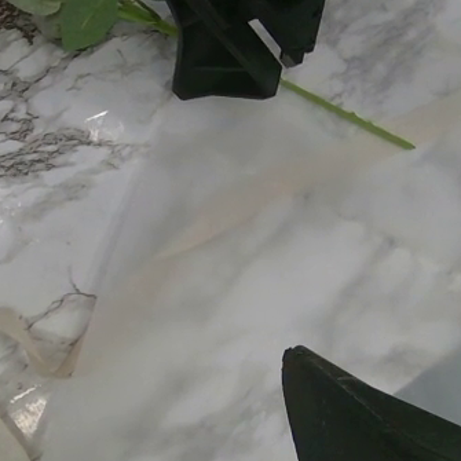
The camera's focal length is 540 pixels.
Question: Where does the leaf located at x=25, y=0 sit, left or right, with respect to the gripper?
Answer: Left

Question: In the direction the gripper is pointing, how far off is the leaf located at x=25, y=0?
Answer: ~23.8 centimetres

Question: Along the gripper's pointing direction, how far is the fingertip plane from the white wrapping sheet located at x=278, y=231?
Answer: ~20.8 centimetres

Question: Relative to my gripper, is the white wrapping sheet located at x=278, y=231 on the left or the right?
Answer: Right

